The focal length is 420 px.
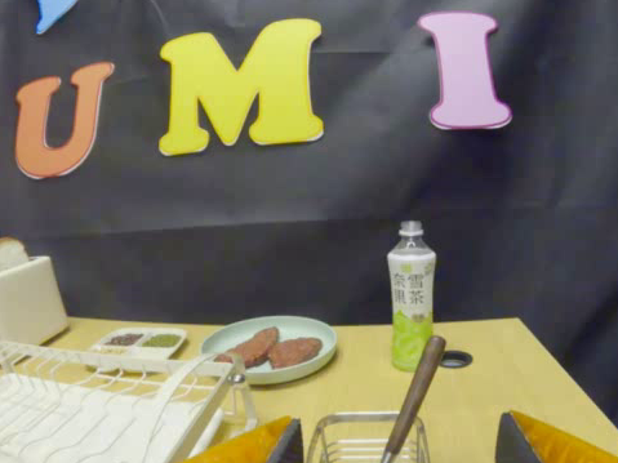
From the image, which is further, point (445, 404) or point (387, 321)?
point (387, 321)

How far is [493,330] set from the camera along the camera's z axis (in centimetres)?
60.8

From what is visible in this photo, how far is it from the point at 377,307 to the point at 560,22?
81.7 cm

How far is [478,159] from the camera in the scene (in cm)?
74.4

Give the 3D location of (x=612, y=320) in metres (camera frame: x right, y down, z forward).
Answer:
(0.647, 0.217, 0.705)

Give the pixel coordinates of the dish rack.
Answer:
(62,413)

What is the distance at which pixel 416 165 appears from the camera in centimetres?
76.3

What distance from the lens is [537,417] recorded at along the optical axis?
0.338 meters

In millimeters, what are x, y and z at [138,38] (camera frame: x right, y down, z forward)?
(-425, -511, 805)

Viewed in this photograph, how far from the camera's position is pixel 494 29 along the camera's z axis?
705mm

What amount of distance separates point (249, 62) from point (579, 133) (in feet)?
2.291

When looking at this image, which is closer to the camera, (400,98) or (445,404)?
(445,404)

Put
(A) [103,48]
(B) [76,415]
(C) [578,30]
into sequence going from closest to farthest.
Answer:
(B) [76,415], (C) [578,30], (A) [103,48]

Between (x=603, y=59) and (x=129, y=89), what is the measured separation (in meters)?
1.027

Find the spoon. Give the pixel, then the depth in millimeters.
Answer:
(409, 408), 249 millimeters

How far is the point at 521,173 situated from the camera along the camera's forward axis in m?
0.732

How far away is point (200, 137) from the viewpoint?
82.1 centimetres

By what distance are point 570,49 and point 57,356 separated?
1.096 meters

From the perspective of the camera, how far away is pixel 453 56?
2.386 ft
